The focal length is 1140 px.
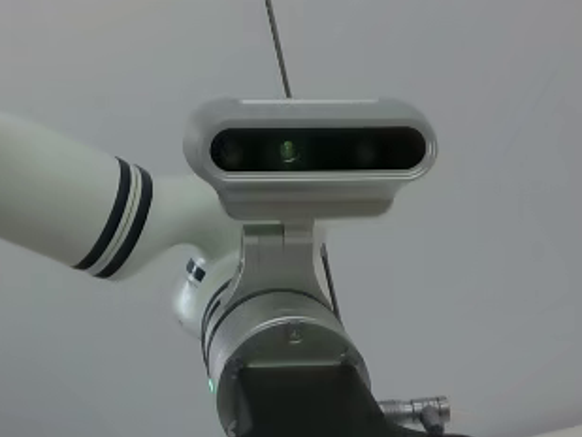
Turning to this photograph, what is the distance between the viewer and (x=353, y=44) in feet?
2.828

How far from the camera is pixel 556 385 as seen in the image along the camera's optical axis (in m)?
0.889

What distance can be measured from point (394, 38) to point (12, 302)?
348mm

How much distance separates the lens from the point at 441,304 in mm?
878

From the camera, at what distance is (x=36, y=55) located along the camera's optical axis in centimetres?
83.4

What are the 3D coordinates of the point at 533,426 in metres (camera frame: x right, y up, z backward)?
(0.186, -0.160, -0.887)

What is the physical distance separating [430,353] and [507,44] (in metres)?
0.240

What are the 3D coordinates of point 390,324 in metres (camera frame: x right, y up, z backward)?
(0.076, -0.082, -0.875)

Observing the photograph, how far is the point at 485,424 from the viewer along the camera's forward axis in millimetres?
884

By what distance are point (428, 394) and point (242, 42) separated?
303 mm

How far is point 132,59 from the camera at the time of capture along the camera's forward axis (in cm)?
84.3

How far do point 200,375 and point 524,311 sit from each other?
253 millimetres

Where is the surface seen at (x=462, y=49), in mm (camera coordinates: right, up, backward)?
(128, 126, -872)

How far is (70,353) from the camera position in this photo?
85.0 centimetres

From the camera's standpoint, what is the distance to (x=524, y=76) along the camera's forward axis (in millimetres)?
878

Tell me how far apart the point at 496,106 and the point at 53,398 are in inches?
15.77

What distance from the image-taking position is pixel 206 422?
0.863 meters

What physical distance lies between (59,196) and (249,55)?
37.9cm
